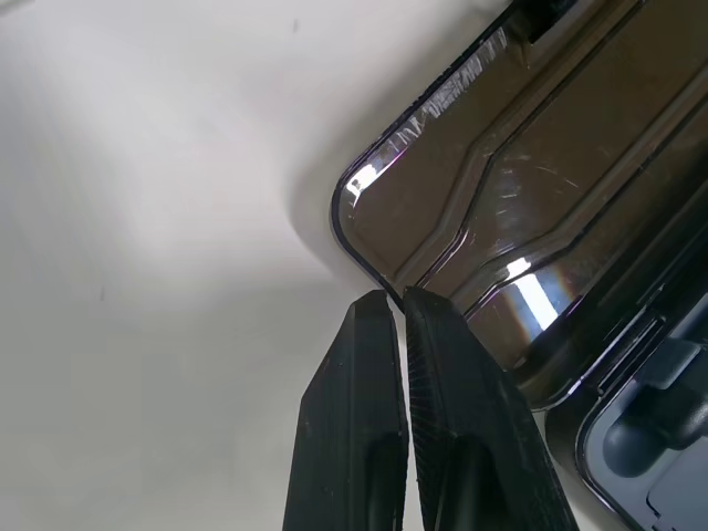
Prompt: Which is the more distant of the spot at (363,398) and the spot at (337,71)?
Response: The spot at (337,71).

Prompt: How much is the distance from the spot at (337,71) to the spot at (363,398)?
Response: Around 94 mm.

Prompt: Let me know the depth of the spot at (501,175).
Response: Around 123 mm.

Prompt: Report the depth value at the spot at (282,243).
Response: Around 119 mm.

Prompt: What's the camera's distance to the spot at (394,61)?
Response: Around 123 mm.

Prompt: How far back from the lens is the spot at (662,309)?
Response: Around 117 mm.

